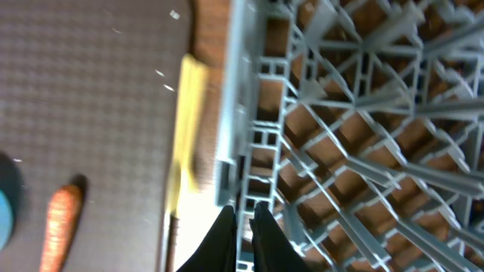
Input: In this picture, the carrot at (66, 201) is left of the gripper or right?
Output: left
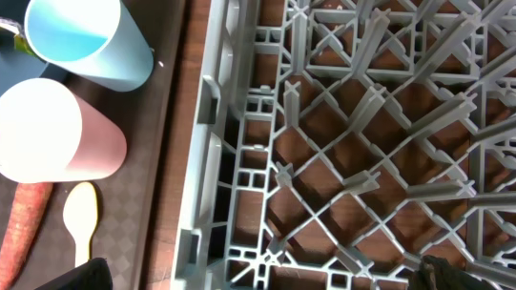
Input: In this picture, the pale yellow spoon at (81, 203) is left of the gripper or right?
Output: left
